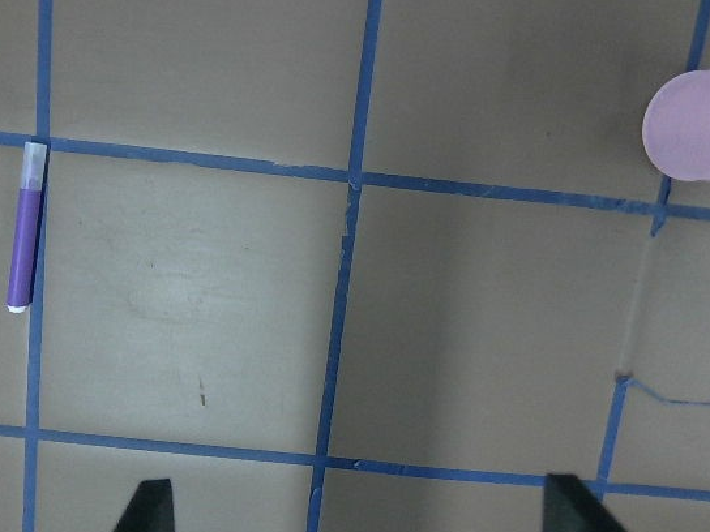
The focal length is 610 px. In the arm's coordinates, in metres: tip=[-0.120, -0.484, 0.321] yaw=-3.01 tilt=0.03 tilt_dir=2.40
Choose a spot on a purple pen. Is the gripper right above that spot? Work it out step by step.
Purple pen: pixel (30, 198)
Going straight down, the gripper lands at: (319, 289)
Gap right in the image ~ -0.221 m
Gap up in the image ~ 0.077 m
Image right, in the arm's axes = (cos(yaw), sin(yaw)) = (cos(-3.01), sin(-3.01)) = (-0.991, -0.131)
Image up, in the arm's axes = (-sin(yaw), cos(yaw)) = (0.131, -0.991)
Move = gap right * image right + gap up * image up = -0.221 * (-0.991, -0.131) + 0.077 * (0.131, -0.991) = (0.229, -0.047) m
Target = tip + move = (-0.120, -0.484) + (0.229, -0.047) = (0.109, -0.531) m
Length of the move = sqrt(0.229**2 + (-0.047)**2) = 0.234 m
Lined up (within 0.02 m)? 0.234 >= 0.02, so no
